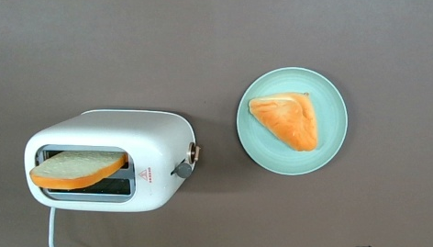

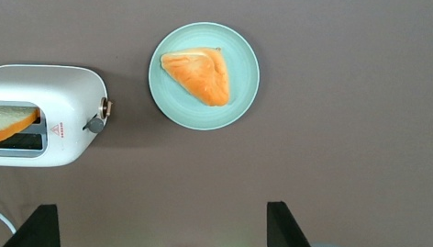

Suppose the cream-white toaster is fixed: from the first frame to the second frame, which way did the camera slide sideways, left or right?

right

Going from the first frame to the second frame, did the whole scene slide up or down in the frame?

up

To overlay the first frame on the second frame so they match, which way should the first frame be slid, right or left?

left

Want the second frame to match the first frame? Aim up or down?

up

